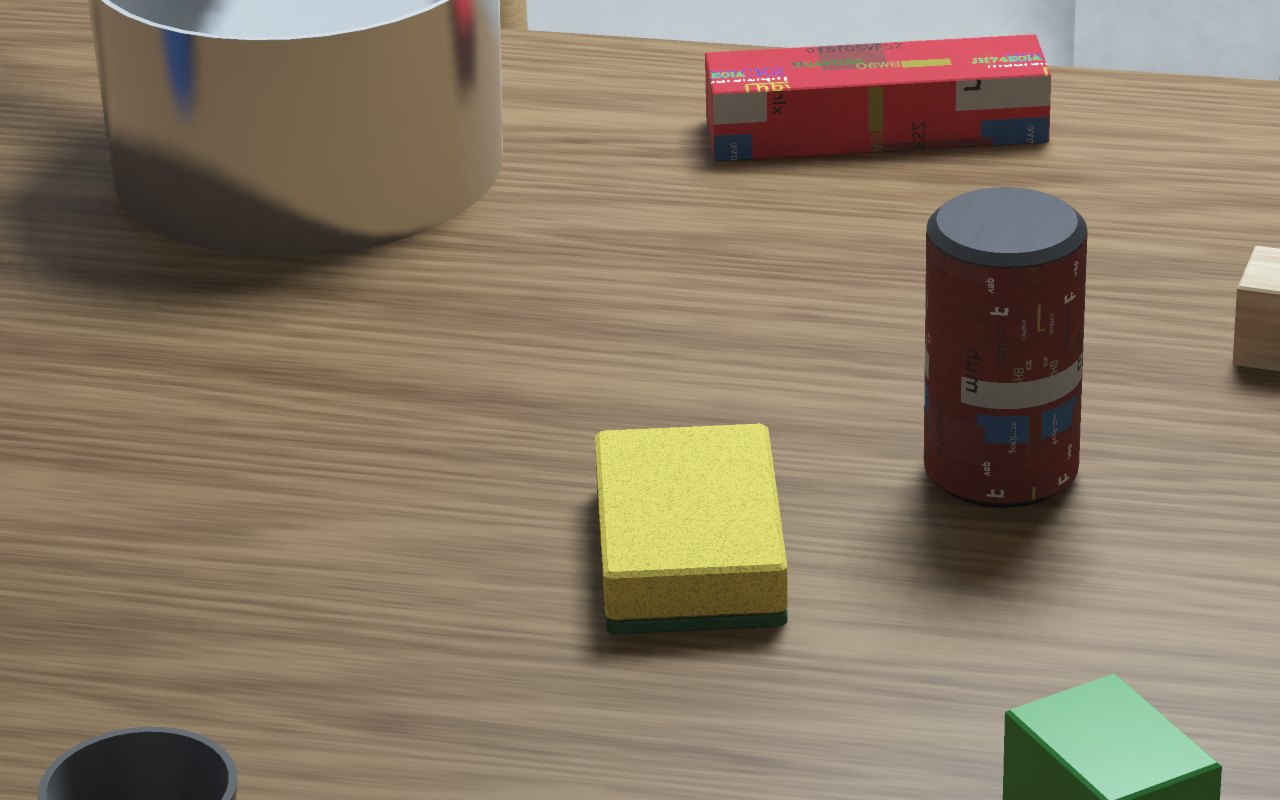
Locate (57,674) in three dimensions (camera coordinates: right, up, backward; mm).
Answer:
(-232, -109, -1527)

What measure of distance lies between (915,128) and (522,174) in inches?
7.70

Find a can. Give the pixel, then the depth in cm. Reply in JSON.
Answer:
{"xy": [1004, 346], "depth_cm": 156.9}

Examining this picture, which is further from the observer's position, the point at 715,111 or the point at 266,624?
the point at 715,111

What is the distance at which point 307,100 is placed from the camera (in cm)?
178.0

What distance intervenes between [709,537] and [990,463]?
0.13 m

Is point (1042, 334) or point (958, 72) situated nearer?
point (1042, 334)

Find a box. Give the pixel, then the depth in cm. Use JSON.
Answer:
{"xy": [877, 97], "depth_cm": 188.4}

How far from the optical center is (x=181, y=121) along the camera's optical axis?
5.904ft

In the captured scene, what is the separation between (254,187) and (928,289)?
0.38 m

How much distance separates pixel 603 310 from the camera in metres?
1.77

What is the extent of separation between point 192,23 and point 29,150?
10.5cm

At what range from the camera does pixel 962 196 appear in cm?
159.5

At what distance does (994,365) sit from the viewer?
5.166 ft

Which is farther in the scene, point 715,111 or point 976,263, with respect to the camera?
point 715,111

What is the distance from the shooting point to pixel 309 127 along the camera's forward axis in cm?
178.8

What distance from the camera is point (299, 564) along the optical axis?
5.221 feet

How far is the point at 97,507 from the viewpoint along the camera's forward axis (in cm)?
163.4

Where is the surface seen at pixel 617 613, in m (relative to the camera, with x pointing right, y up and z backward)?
(-0.009, -0.086, -1.534)
